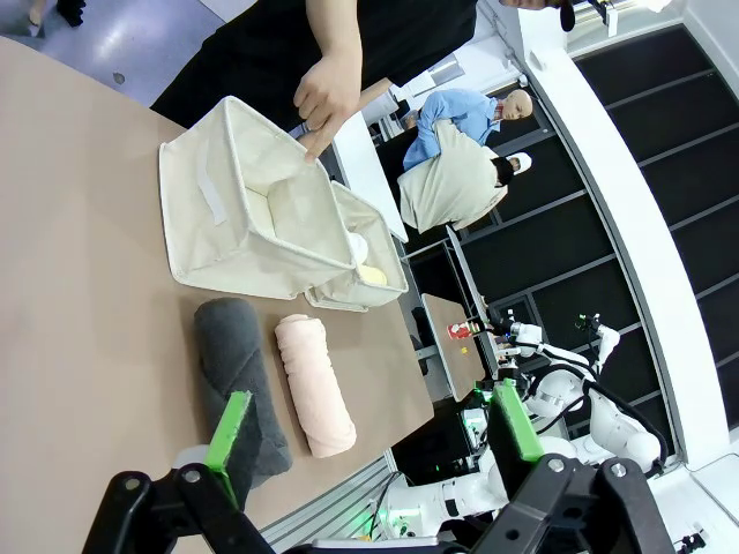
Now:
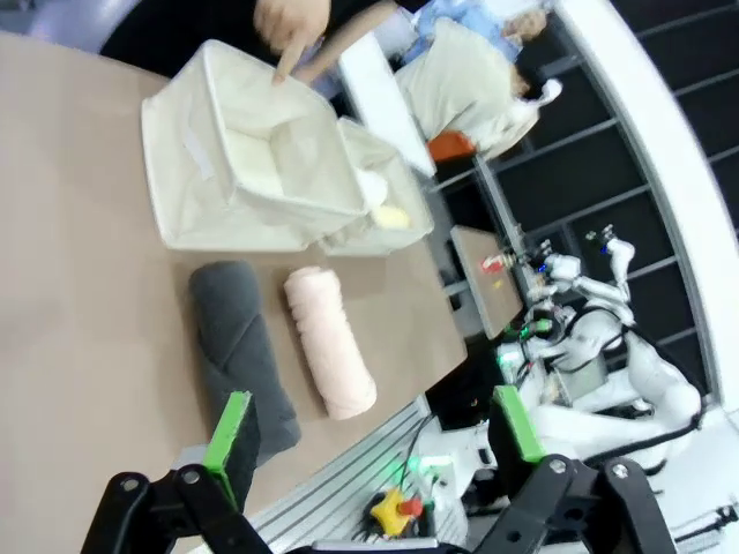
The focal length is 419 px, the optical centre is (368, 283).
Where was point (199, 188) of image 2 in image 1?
[211, 230]
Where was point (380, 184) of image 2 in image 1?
[362, 244]
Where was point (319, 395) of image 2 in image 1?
[303, 433]
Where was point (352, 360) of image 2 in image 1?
[337, 401]
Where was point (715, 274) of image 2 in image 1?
[679, 337]
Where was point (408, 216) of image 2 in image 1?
[386, 276]
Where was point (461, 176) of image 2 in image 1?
[430, 246]
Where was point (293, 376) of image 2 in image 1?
[281, 414]
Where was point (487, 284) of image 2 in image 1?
[454, 349]
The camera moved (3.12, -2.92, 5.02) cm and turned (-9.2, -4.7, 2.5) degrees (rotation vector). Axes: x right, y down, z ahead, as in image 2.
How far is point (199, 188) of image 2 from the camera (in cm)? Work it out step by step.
Match in image 1: (211, 230)
Lens distortion: too large to triangulate
Depth ~ 41.7 cm
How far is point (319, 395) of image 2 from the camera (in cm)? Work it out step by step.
Match in image 1: (303, 433)
Lens distortion: too large to triangulate
Depth ~ 57.9 cm
